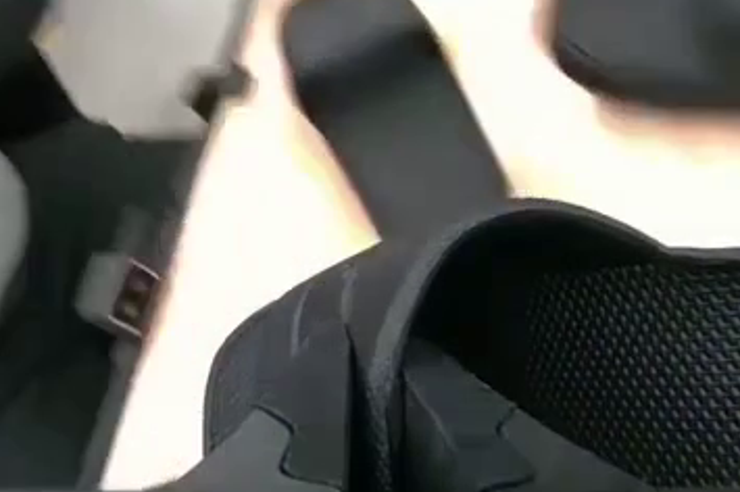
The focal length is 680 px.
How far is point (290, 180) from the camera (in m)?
0.472
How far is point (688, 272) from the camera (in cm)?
13.1
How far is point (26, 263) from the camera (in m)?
0.797
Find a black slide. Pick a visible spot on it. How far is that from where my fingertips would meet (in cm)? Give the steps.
Where the fingertips would meet: at (362, 349), depth: about 10.9 cm
Black slide: at (382, 96), depth: about 44.6 cm
Forward = object depth - fingertip depth = 44.6 - 10.9 = 33.7 cm
Right of the fingertips: about 4.6 cm
Down from the fingertips: about -10.9 cm
Straight-line distance = sqrt(forward^2 + right^2 + down^2) = sqrt(33.7^2 + 4.6^2 + (-10.9)^2) = 35.7 cm
